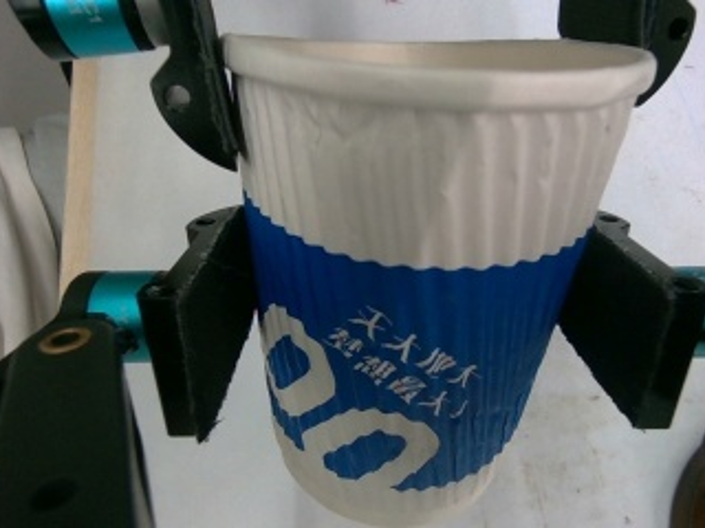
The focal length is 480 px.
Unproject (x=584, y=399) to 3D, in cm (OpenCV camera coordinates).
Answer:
(9.5, 5.6, 19.3)

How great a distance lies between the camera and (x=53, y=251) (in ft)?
0.921

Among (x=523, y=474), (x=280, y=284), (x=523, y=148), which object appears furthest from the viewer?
(x=523, y=474)

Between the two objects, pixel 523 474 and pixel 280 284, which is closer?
pixel 280 284

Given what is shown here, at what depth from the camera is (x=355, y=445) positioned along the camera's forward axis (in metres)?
0.090

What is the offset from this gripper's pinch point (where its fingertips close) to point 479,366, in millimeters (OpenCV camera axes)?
(10, 9, -33)

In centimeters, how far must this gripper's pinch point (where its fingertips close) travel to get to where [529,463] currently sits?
11.4

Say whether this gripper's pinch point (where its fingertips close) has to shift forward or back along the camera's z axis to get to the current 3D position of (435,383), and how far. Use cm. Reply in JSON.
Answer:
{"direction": "back", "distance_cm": 3.3}

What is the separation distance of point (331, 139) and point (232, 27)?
0.212m

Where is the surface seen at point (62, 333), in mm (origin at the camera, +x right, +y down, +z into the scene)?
(-43, 10, 71)

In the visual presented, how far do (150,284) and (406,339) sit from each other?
4.2 centimetres

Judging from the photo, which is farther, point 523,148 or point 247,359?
point 247,359

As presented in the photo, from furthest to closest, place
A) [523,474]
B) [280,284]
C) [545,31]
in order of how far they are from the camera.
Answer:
[545,31] → [523,474] → [280,284]

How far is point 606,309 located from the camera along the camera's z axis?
8.8cm

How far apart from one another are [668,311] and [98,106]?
232 mm

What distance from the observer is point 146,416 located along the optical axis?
17.6 centimetres

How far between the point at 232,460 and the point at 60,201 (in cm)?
21.3

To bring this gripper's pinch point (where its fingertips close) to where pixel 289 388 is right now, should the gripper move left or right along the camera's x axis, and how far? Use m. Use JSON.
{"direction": "left", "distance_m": 0.024}

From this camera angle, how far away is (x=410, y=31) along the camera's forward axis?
9.83 inches

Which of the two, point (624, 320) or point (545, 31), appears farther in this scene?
point (545, 31)

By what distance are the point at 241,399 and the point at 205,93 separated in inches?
4.94

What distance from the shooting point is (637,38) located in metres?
0.090

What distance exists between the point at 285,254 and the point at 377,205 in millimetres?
21

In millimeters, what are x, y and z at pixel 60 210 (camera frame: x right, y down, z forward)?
(-178, -33, 293)

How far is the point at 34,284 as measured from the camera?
26.4 cm

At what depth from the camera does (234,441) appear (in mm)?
176

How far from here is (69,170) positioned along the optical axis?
206 mm
